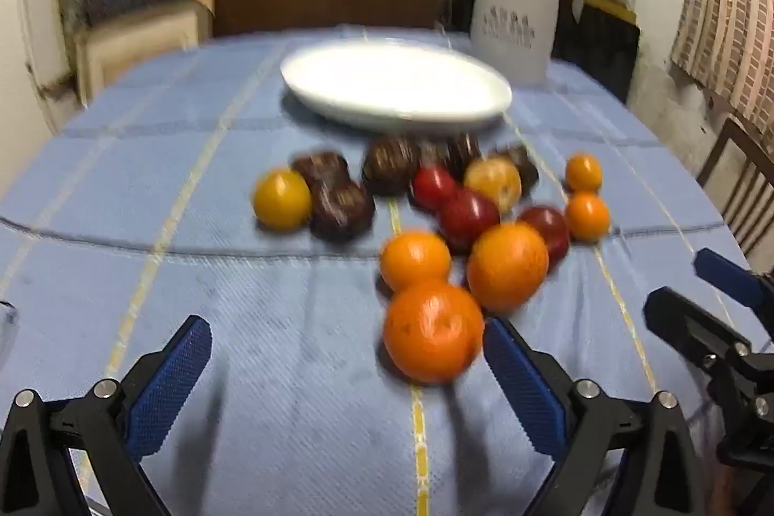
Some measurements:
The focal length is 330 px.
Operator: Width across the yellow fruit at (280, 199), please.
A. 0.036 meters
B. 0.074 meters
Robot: A
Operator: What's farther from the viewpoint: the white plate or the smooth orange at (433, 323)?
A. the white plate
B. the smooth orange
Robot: A
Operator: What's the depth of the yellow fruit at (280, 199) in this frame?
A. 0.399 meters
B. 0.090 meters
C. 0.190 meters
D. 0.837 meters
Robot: C
